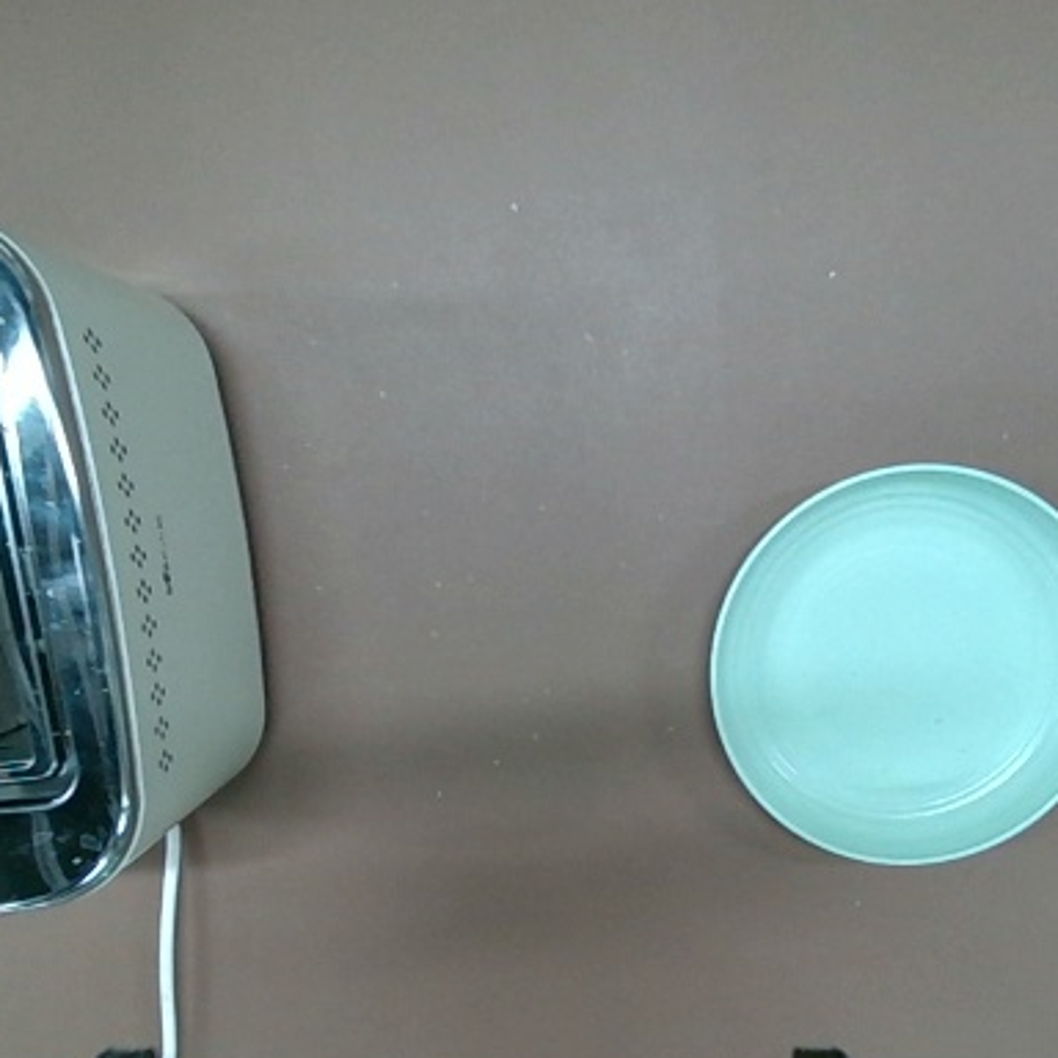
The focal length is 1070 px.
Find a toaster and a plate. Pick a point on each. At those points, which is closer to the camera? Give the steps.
Toaster: pixel (6, 414), depth ≈ 35.7 cm
Plate: pixel (913, 668), depth ≈ 53.8 cm
Depths: 35.7 < 53.8
Answer: toaster
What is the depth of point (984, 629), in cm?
53.2
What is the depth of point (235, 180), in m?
0.51
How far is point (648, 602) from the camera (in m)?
0.54
